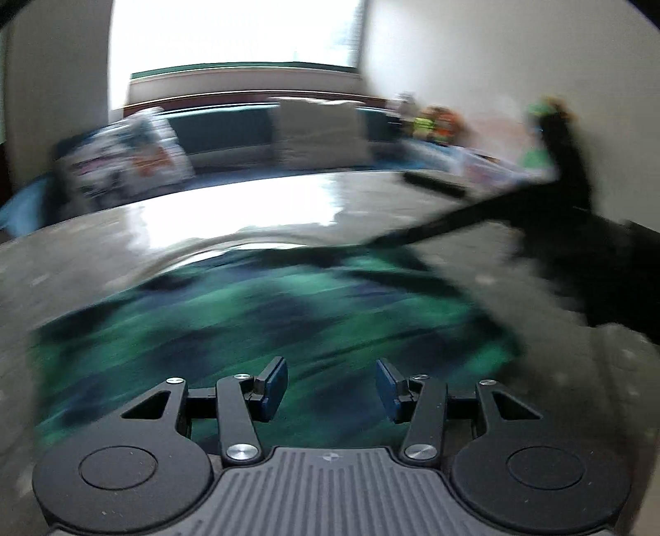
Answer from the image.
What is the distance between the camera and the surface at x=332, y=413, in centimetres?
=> 17.3 centimetres.
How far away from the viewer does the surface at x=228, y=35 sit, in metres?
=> 1.742 metres.
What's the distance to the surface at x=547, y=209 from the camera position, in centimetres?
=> 17.6 centimetres.
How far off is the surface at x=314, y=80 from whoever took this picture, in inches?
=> 87.0 inches.
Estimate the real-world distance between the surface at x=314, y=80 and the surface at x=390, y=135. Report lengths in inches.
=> 36.9 inches.
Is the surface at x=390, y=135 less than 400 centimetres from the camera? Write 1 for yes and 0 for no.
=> 1
